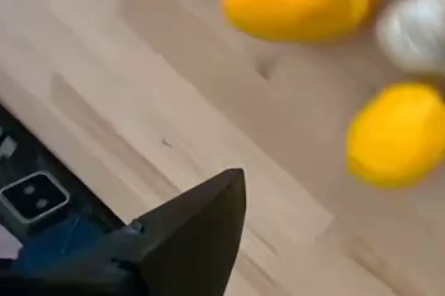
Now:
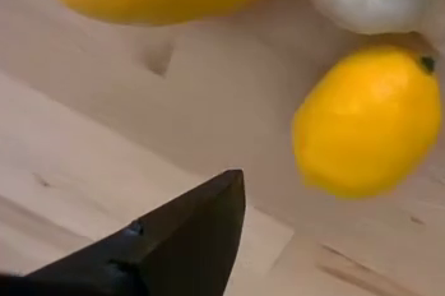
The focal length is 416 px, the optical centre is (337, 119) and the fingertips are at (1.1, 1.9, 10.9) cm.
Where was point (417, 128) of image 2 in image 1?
[432, 143]
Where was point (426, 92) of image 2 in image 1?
[442, 118]
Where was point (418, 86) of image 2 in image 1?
[437, 112]
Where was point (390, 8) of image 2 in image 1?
[423, 55]
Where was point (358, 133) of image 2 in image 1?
[389, 137]
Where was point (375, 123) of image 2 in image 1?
[401, 135]
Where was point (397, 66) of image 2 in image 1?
[424, 96]
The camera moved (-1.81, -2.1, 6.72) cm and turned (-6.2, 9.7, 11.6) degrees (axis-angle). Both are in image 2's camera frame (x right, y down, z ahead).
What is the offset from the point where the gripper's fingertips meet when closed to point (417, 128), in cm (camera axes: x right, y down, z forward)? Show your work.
Match in image 1: (432, 143)
Lens distortion: small
Corrected for the turn = (432, 143) rotated by (6.2, -9.7, -11.6) degrees = (359, 86)
Parallax in x = 359 - 417 = -58 px
Pixels from centre = 359 - 337 = 22 px
Depth = (focal length × move right - pixels from centre × move ahead) / parallax = (416 × (-1.81) - 22 × 6.72) / (-58) = (-752.96 - 147.84) / (-58) = -900.8 / (-58) = 15.5 cm
Right of the camera = (x - centre x) × depth / focal length = (417 - 337) × 15.5 / 416 = 3.0 cm
Down from the camera = (y - centre y) × depth / focal length = (128 - 119) × 15.5 / 416 = 0.3 cm
Offset = (right, down, depth) - fingertips = (3.0, 0.3, 15.5) - (1.1, 1.9, 10.9) = (1.9, -1.6, 4.6) cm
Is that point where the fingertips would close? no
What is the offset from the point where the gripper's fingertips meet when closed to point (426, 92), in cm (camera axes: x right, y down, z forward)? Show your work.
Match in image 1: (442, 118)
Lens distortion: small
Corrected for the turn = (442, 118) rotated by (6.2, -9.7, -11.6) degrees = (364, 60)
Parallax in x = 364 - 426 = -62 px
Pixels from centre = 364 - 337 = 27 px
Depth = (focal length × move right - pixels from centre × move ahead) / parallax = (416 × (-1.81) - 27 × 6.72) / (-62) = (-752.96 - 181.44) / (-62) = -934.4 / (-62) = 15.1 cm
Right of the camera = (x - centre x) × depth / focal length = (426 - 337) × 15.1 / 416 = 3.2 cm
Down from the camera = (y - centre y) × depth / focal length = (92 - 119) × 15.1 / 416 = -1.0 cm
Offset = (right, down, depth) - fingertips = (3.2, -1.0, 15.1) - (1.1, 1.9, 10.9) = (2.1, -2.9, 4.2) cm
Is that point where the fingertips would close? no
